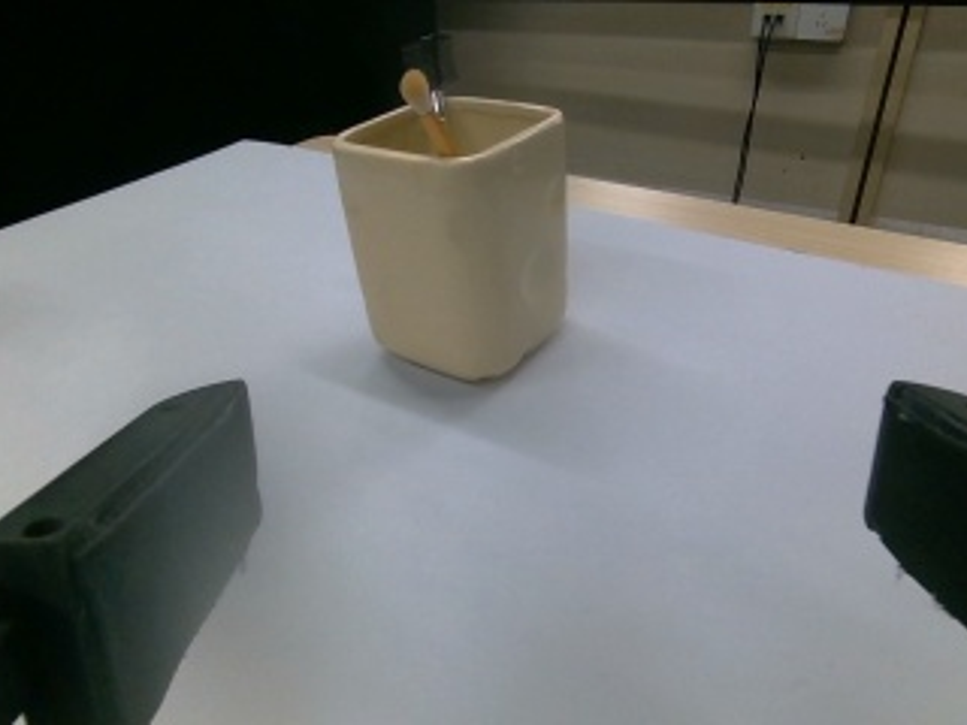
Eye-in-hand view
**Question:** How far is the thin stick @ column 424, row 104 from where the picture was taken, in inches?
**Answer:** Approximately 8.9 in.

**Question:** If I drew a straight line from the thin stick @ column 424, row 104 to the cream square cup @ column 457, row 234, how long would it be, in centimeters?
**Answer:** approx 5.3 cm

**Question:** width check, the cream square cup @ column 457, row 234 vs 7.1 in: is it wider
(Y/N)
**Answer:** N

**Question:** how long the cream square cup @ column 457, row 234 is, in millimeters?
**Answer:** About 135 mm, I think.

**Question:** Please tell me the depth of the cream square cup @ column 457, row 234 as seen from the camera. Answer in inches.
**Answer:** I'd estimate 10.4 in.

